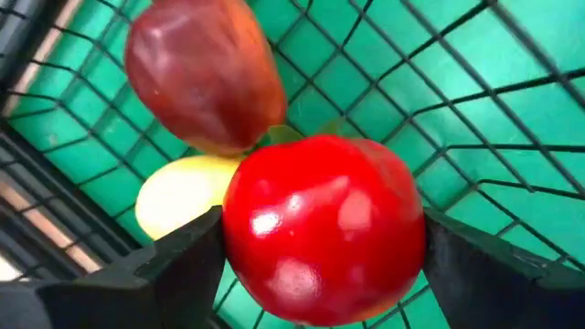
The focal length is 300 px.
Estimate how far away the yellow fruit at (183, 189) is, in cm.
15.4
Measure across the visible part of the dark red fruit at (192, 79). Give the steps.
True size ~ 6.2 cm
Endpoints: (144, 104), (266, 41)
Size in pixels = sqrt((266 - 144)**2 + (104 - 41)**2) = 137 px
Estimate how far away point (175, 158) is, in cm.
19.9
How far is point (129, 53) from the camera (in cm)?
12.5
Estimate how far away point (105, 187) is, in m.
0.212
